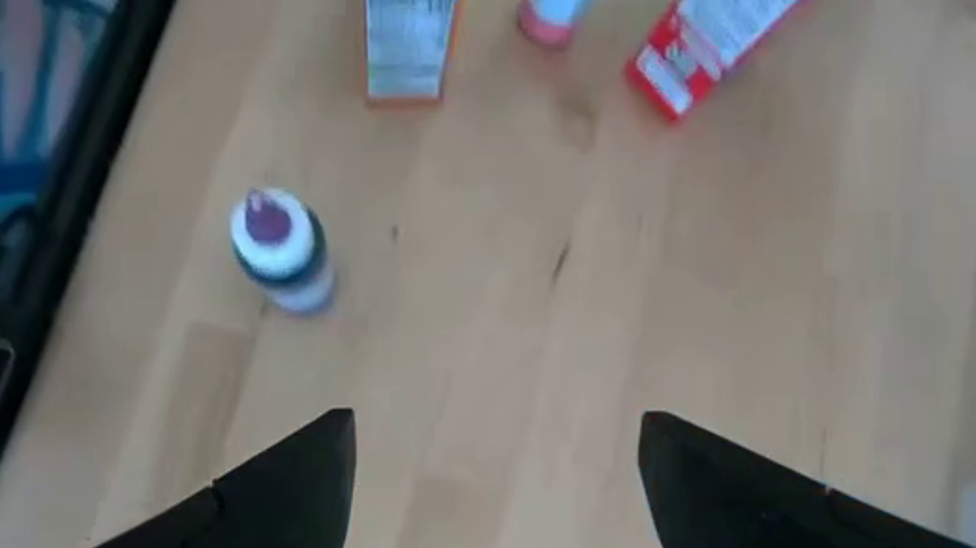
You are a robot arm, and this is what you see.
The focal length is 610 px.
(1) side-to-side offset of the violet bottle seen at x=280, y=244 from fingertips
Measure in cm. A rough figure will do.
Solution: Best guess: 7 cm left.
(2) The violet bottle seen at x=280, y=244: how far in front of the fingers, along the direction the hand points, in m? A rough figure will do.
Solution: Close to 0.11 m.
